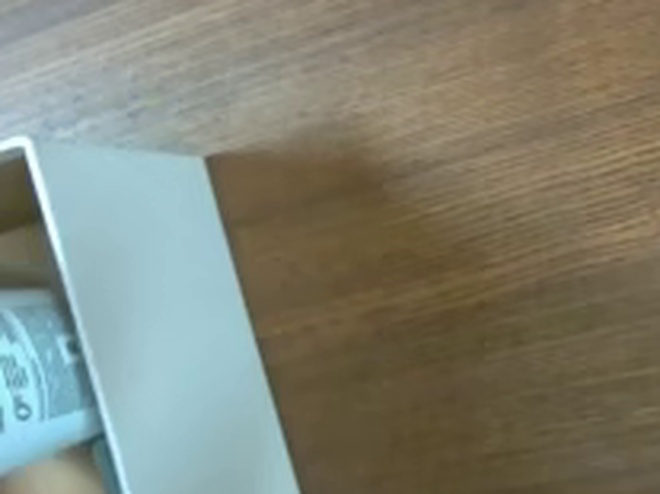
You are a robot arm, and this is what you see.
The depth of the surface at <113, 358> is 33.3 centimeters.
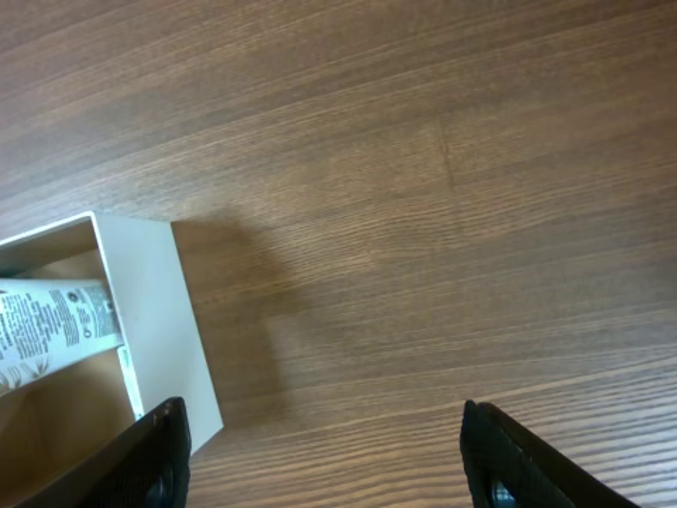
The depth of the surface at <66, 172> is 42.0 centimeters.
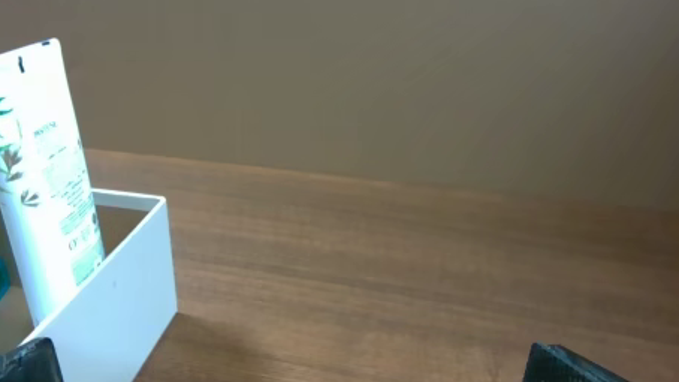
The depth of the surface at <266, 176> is 62.1 centimeters.
